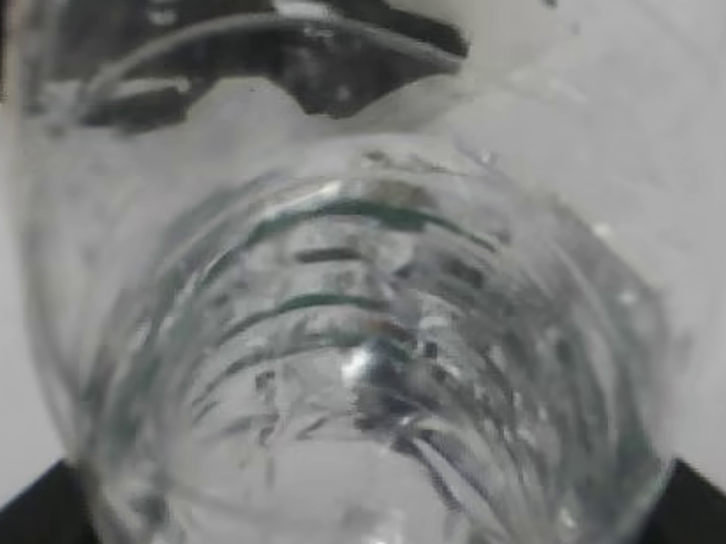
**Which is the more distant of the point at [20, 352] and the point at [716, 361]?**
The point at [20, 352]

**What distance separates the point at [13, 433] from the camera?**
35.2 centimetres

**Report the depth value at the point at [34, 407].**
35.7 centimetres

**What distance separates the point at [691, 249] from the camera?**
34.1 centimetres

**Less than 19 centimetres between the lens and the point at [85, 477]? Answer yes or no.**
Yes

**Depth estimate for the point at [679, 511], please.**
8.5 centimetres

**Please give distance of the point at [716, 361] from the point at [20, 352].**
28.3 centimetres

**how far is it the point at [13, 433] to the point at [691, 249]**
27.9 centimetres

